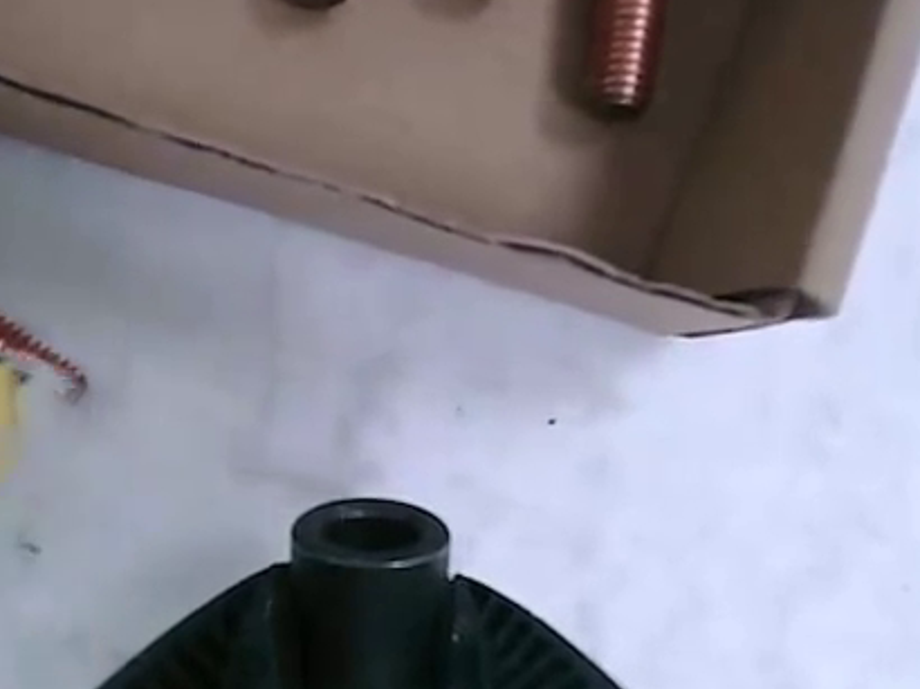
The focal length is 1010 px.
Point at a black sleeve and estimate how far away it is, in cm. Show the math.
Position in the image: (369, 683)
Opposite edges: (295, 660), (449, 660)
Size in pixels = 449 - 295 = 154 px
True size ≈ 1.9 cm
Depth = focal length · true size / size in pixels = 1010 · 1.9 / 154 = 12.5 cm
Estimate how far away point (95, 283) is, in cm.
15.0
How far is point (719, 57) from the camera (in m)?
0.152
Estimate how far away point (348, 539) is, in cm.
13.0
